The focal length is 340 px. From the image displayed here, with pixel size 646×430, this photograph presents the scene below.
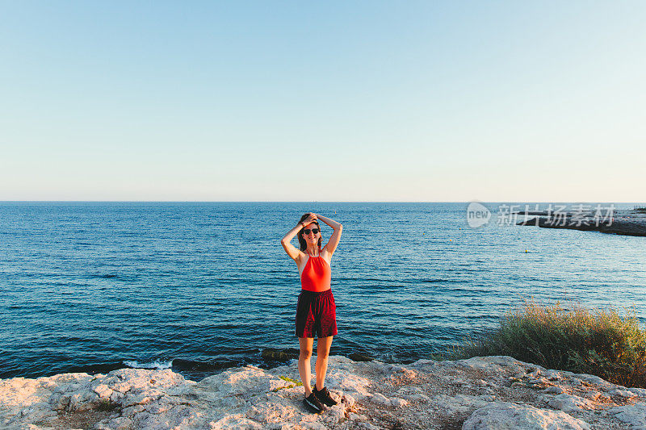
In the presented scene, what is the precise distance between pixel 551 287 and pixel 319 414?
25.3 meters

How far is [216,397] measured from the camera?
6133 mm

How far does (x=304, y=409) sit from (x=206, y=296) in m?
18.1

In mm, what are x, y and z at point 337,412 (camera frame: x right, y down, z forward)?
(226, 2995, 5156)

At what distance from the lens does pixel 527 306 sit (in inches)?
452

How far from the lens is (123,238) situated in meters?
52.5

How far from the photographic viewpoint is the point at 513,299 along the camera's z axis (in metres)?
21.6

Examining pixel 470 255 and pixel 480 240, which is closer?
pixel 470 255

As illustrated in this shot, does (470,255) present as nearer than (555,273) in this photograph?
No

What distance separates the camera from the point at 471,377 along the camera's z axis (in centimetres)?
751

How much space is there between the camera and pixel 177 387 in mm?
6488

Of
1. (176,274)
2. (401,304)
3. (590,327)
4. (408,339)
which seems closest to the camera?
(590,327)

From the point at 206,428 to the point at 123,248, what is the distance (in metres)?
44.2

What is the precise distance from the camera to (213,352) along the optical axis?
45.8ft

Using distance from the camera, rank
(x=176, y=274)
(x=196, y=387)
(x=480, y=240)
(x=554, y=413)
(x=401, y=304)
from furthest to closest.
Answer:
(x=480, y=240)
(x=176, y=274)
(x=401, y=304)
(x=196, y=387)
(x=554, y=413)

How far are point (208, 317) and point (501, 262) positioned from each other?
28.9m

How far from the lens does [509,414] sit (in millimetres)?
4852

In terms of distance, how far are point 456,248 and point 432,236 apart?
50.9ft

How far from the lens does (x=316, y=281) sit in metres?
5.12

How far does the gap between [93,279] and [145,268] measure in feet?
15.9

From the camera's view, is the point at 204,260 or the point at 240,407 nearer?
the point at 240,407

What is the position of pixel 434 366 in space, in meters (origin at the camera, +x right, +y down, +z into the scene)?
(2.72, 3.72, 8.34)

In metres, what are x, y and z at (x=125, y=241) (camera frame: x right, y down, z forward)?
(-28.26, 3.81, 48.75)
